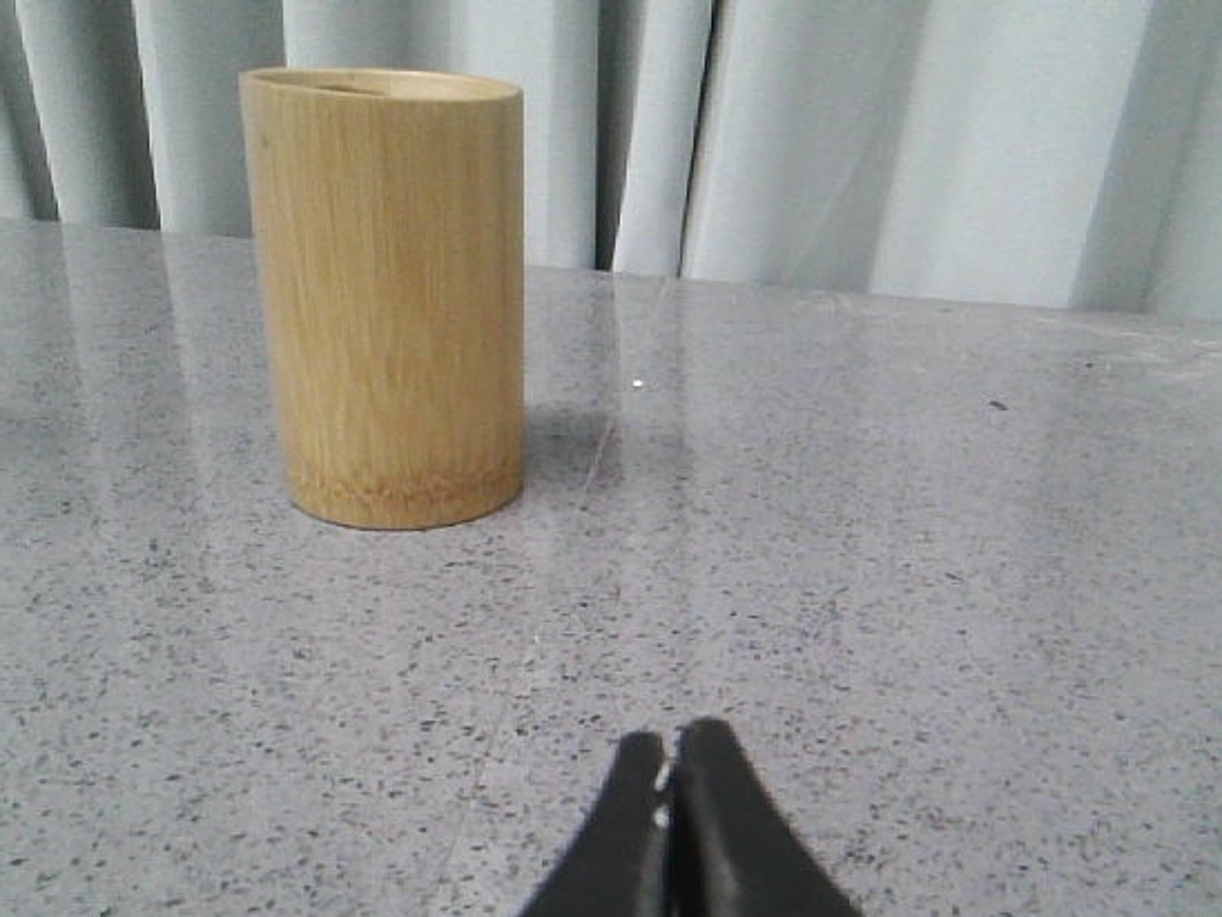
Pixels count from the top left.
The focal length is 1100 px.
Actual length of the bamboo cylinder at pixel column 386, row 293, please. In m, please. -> 0.149 m
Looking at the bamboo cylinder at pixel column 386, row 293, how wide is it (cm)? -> 7.5 cm
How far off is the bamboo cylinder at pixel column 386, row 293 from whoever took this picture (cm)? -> 30.9 cm
